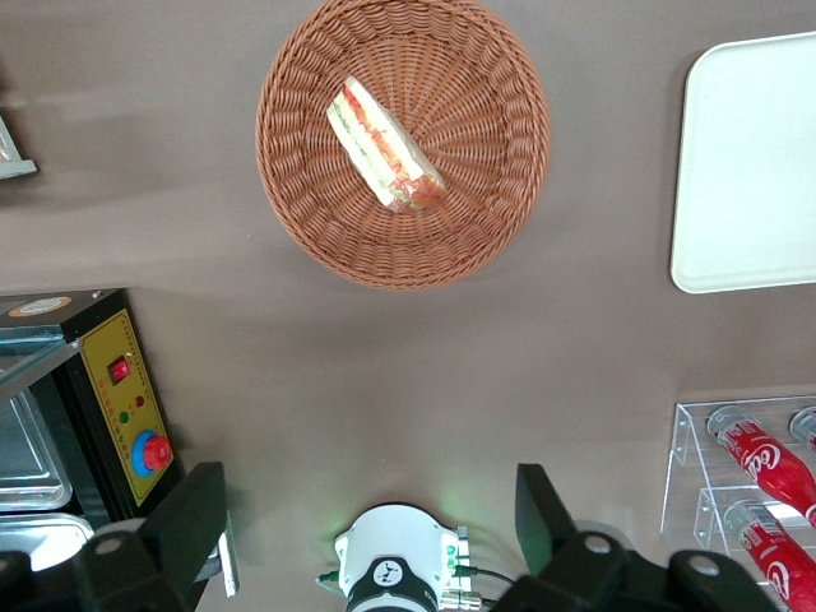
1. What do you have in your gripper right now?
My gripper isn't holding anything.
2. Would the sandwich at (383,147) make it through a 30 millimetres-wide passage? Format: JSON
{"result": false}
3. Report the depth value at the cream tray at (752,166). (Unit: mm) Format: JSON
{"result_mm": 538}
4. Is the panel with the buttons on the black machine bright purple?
No, it's yellow.
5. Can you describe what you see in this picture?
A grey surface holds a round wicker basket with a wrapped sandwich in it, a pale tray, a clear rack of red bottles and a black machine with a yellow panel, with a white robot part and dark gripper parts at the bottom.
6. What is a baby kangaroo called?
A baby kangaroo is called a joey.
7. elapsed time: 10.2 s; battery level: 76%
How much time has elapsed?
10.2 seconds have elapsed.
